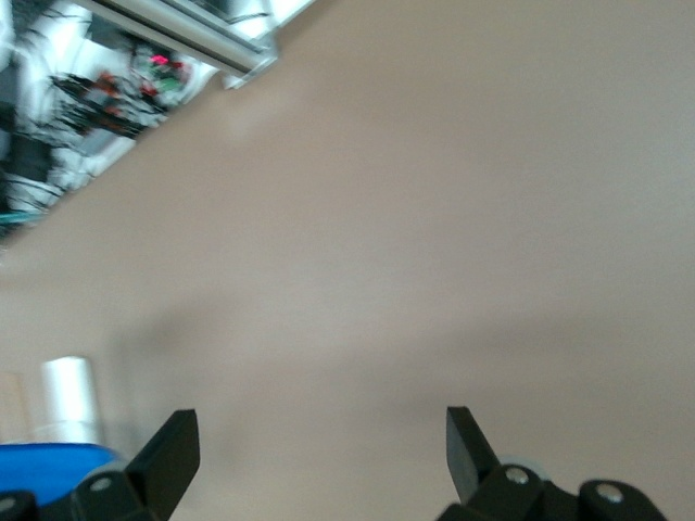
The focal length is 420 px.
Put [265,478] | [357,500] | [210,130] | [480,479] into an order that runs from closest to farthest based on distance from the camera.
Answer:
1. [480,479]
2. [357,500]
3. [265,478]
4. [210,130]

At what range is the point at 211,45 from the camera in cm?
46.2

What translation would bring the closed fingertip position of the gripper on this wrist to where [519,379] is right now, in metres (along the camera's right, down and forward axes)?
(0.160, 0.044, 0.206)

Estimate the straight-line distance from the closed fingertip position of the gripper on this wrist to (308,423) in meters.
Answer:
0.36

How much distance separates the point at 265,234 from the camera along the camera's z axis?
1.753 feet

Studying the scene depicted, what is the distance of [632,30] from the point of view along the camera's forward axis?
0.32 m

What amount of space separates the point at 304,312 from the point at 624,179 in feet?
1.13

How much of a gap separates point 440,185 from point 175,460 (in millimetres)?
341

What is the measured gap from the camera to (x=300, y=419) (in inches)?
19.83

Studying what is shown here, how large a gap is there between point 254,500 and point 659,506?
0.44m

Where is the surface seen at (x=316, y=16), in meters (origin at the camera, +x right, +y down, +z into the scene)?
(-0.039, -0.287, 0.487)

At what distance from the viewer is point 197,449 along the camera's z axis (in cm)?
14.9

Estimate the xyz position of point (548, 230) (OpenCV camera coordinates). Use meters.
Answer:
(0.169, -0.027, 0.356)

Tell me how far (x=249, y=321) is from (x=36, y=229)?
65.8 centimetres

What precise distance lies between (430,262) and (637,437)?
0.716ft

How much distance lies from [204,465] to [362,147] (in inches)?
19.29

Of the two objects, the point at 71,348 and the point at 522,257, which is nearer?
the point at 522,257

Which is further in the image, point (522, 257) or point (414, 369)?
point (414, 369)

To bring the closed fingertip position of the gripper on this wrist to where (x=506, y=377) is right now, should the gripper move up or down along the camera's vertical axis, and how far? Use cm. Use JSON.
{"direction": "down", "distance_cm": 4.3}

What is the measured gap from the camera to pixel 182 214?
0.62 metres

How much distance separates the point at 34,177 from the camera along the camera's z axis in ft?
2.88

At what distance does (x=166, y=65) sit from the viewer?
603 millimetres

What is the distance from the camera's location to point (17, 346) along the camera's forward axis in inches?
37.30

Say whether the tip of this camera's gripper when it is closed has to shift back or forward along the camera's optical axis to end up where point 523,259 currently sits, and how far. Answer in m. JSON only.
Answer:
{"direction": "forward", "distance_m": 0.203}

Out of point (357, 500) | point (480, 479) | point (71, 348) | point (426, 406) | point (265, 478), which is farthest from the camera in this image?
point (71, 348)

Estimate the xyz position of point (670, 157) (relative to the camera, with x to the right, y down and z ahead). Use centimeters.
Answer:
(23.9, -7.8, 31.1)

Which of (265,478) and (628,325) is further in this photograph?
(265,478)
